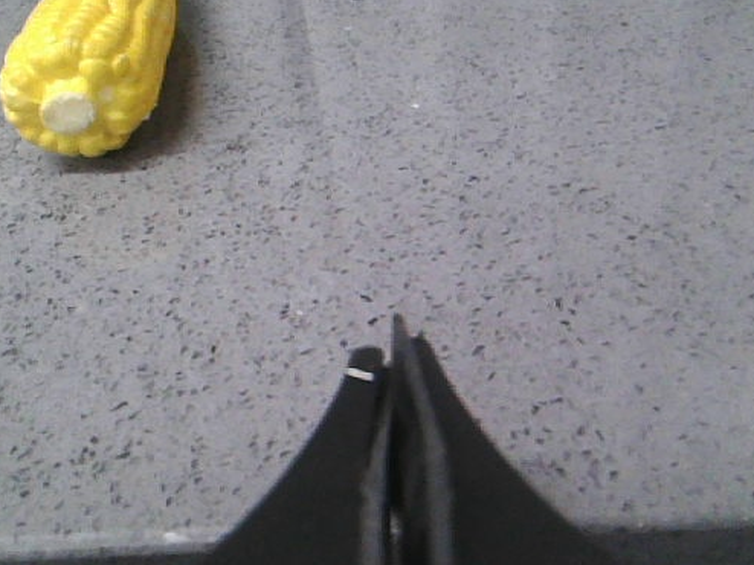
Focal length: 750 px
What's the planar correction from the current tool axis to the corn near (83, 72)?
Left by 0.098 m and up by 0.023 m.

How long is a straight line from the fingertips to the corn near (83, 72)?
0.172 m.

